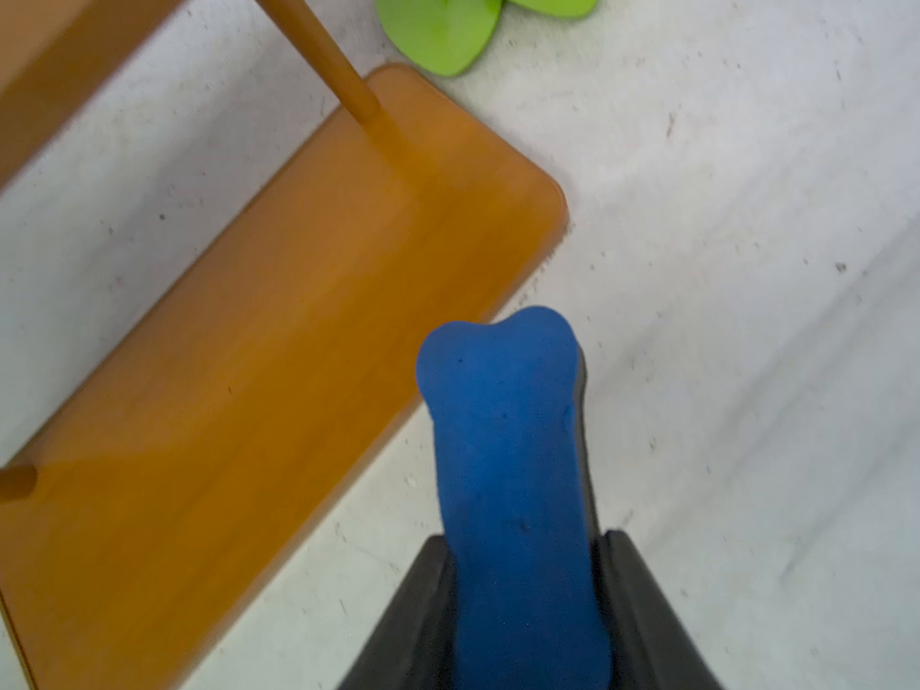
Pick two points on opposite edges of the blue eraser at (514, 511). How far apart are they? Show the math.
Physical size ≈ 2.8 cm
Edges: (442, 520), (584, 504)
Apparent size = √((584 − 442)² + (520 − 504)²) = 143 px
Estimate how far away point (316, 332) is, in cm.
20.7
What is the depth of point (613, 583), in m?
0.08
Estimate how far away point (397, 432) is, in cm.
19.5
